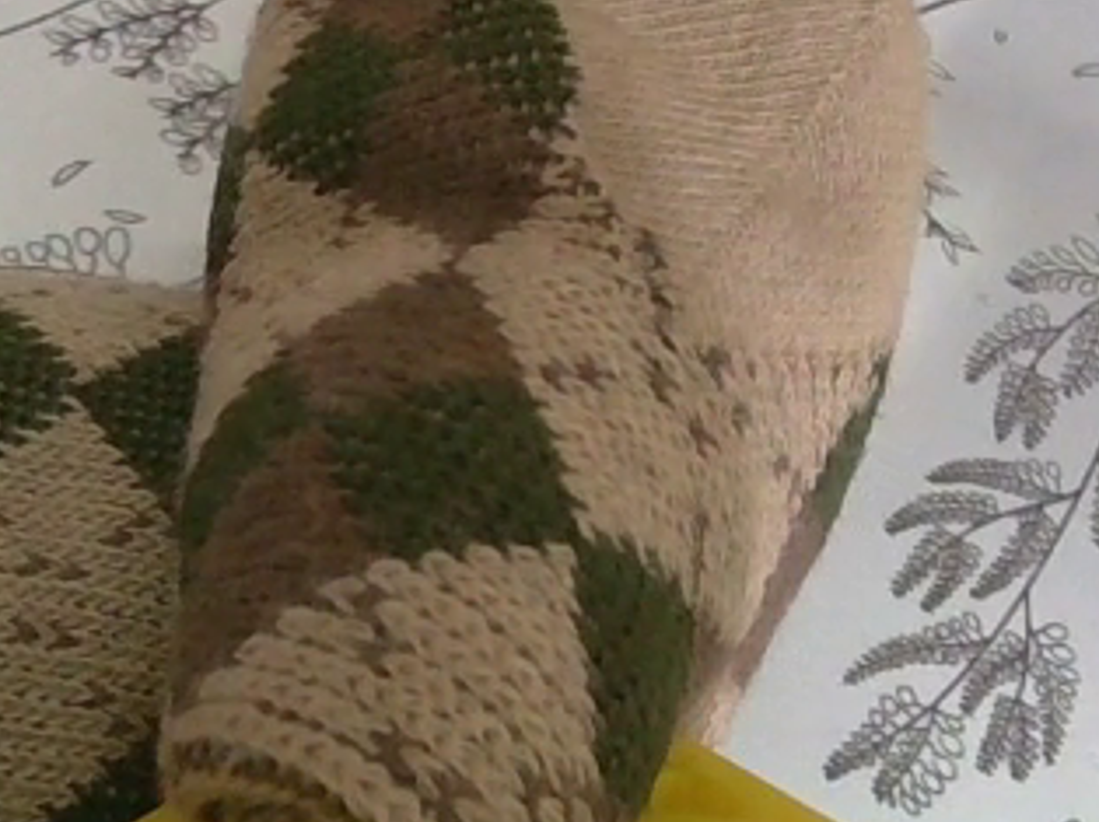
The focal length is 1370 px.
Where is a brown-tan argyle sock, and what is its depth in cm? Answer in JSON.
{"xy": [509, 327], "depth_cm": 8.4}
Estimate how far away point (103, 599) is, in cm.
10.5
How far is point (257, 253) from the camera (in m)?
0.099
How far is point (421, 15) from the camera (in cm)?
10.1
